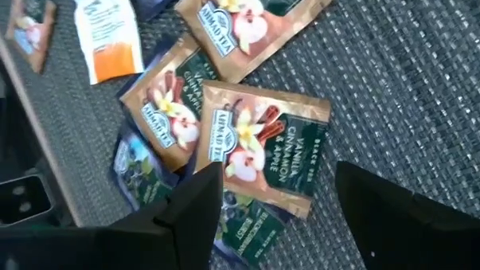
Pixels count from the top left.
(1) Tell me the sideways distance I'd have to cover to line up with the orange-and-white sachet at (x=104, y=31).
Options: left by 5 inches | right by 5 inches
Solution: left by 5 inches
(2) From the fingertips, how far forward (along the gripper axis) is the orange-and-white sachet at (x=104, y=31)?
Options: 8 inches | 5 inches
Solution: 5 inches
(3) does the tan vanilla-cinnamon sachet at (x=267, y=146) fall within 1.2 inches of gripper tips
Options: No | Yes
Solution: No
